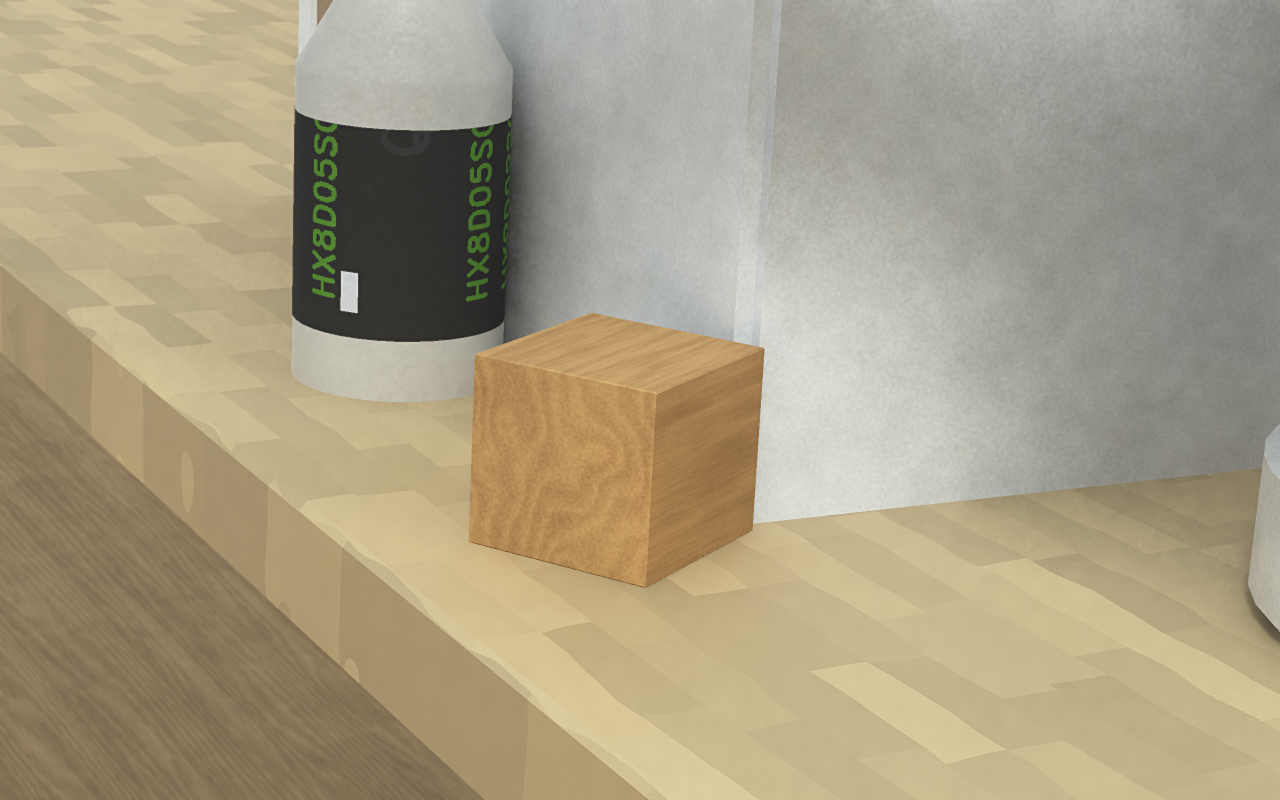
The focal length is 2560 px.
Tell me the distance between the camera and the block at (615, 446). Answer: approximately 49.7 cm
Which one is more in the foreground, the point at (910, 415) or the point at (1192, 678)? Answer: the point at (1192, 678)
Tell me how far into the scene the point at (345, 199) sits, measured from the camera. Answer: approximately 60.2 cm
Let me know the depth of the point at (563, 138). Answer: approximately 60.2 cm
